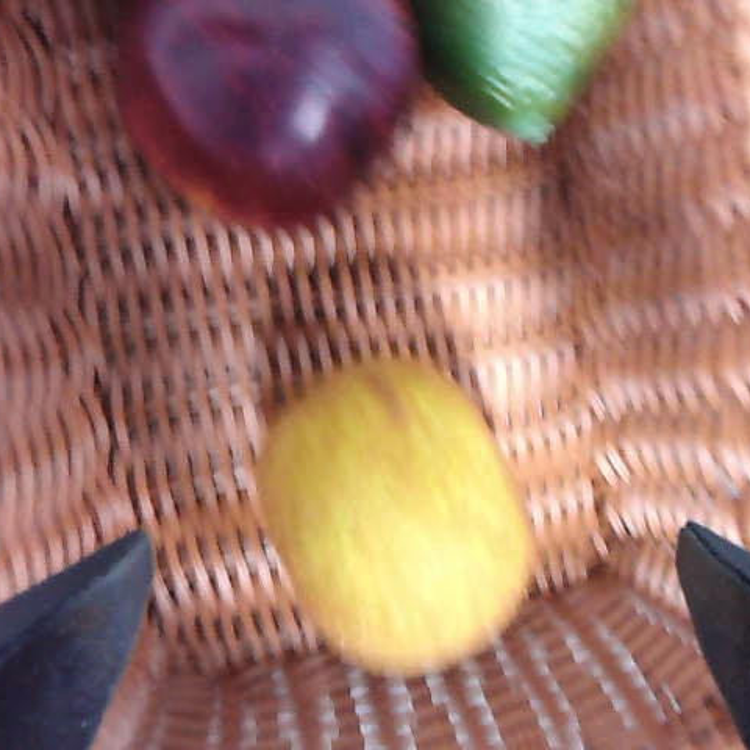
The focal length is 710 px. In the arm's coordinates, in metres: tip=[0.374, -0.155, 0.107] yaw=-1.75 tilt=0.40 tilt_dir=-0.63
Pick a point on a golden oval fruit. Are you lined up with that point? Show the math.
Golden oval fruit: at (392, 514)
Going straight down, the gripper lands at: (401, 517)
Gap right in the picture ≈ -0.002 m
Gap up in the picture ≈ 0.001 m
Picture right, in the arm's axes = (cos(yaw), sin(yaw)) = (cos(-1.75), sin(-1.75)) = (-0.178, -0.984)
Picture up, in the arm's axes = (-sin(yaw), cos(yaw)) = (0.984, -0.178)
Move = gap right · picture right + gap up · picture up = -0.002 · (-0.178, -0.984) + 0.001 · (0.984, -0.178) = (0.001, 0.002) m
New position = tip + move = (0.374, -0.155) + (0.001, 0.002) = (0.375, -0.153) m
Distance to move = √(0.001² + 0.002²) = 0.002 m
Lined up (within 0.02 m)? 0.002 < 0.02, so yes
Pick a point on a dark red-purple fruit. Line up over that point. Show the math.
Dark red-purple fruit: at (271, 96)
Going straight down, the gripper lands at: (401, 517)
Gap right in the picture ≈ -0.026 m
Gap up in the picture ≈ 0.081 m
Picture right, in the arm's axes = (cos(yaw), sin(yaw)) = (cos(-1.75), sin(-1.75)) = (-0.178, -0.984)
Picture up, in the arm's axes = (-sin(yaw), cos(yaw)) = (0.984, -0.178)
Move = gap right · picture right + gap up · picture up = -0.026 · (-0.178, -0.984) + 0.081 · (0.984, -0.178) = (0.084, 0.011) m
New position = tip + move = (0.374, -0.155) + (0.084, 0.011) = (0.458, -0.144) m
Distance to move = √(0.084² + 0.011²) = 0.085 m
Lined up to begin with (within 0.02 m)? 0.085 ≥ 0.02, so no
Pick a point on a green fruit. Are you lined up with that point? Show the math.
Green fruit: at (519, 55)
Going straight down, the gripper lands at: (401, 517)
Gap right in the picture ≈ 0.025 m
Gap up in the picture ≈ 0.097 m
Picture right, in the arm's axes = (cos(yaw), sin(yaw)) = (cos(-1.75), sin(-1.75)) = (-0.178, -0.984)
Picture up, in the arm's axes = (-sin(yaw), cos(yaw)) = (0.984, -0.178)
Move = gap right · picture right + gap up · picture up = 0.025 · (-0.178, -0.984) + 0.097 · (0.984, -0.178) = (0.091, -0.042) m
New position = tip + move = (0.374, -0.155) + (0.091, -0.042) = (0.465, -0.197) m
Distance to move = √(0.091² + (-0.042)²) = 0.100 m
Lined up (within 0.02 m)? 0.100 ≥ 0.02, so no
